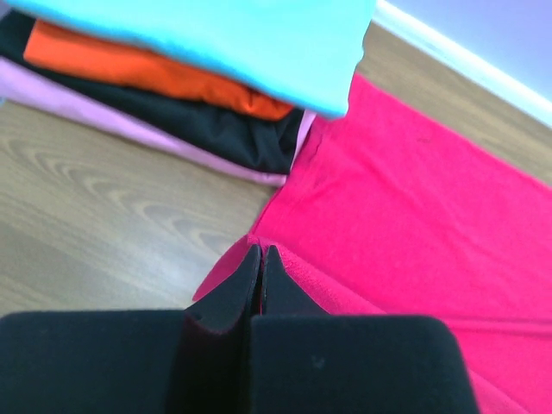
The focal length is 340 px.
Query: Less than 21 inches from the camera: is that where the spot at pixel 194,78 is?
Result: yes
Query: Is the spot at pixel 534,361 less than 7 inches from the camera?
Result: no
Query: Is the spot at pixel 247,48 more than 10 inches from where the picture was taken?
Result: no
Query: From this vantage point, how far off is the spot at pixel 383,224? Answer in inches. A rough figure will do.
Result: 12 inches
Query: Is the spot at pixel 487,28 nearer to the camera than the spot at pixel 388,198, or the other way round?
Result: the spot at pixel 388,198
